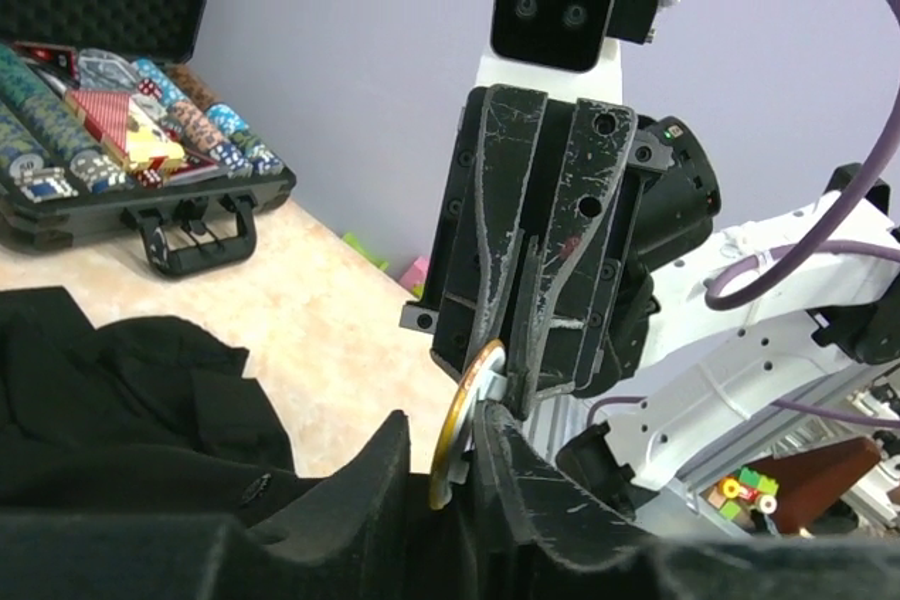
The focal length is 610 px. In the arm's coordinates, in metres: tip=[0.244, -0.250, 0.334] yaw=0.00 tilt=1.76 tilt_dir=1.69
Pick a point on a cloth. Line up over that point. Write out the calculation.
Cloth: pixel (13, 407)
Where the gripper would land: (446, 420)
Offset right in the picture ~ -0.142 m
Offset up in the picture ~ 0.158 m
Picture right, in the arm's axes = (cos(yaw), sin(yaw)) = (cos(0.00), sin(0.00)) = (1.000, 0.000)
Picture up, in the arm's axes = (-sin(yaw), cos(yaw)) = (0.000, 1.000)
Move = offset right * picture right + offset up * picture up = -0.142 * (1.000, 0.000) + 0.158 * (0.000, 1.000) = (-0.142, 0.158) m
Target = tip + move = (0.244, -0.250) + (-0.142, 0.158) = (0.102, -0.092) m
Distance to move = sqrt((-0.142)**2 + 0.158**2) = 0.212 m
Lined up already (within 0.02 m)? 0.212 >= 0.02, so no
